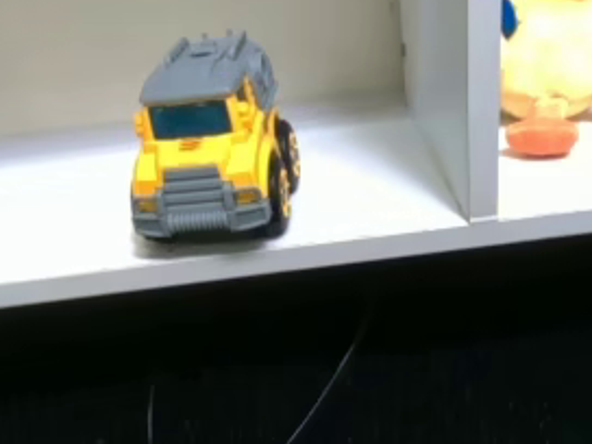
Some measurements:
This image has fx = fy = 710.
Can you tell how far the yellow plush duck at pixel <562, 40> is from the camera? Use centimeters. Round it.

I'd estimate 34 centimeters.

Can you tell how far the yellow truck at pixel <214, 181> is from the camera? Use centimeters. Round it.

I'd estimate 28 centimeters.

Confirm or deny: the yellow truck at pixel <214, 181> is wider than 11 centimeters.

No.

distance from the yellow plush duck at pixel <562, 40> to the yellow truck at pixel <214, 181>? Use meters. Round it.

Estimated: 0.19 meters.

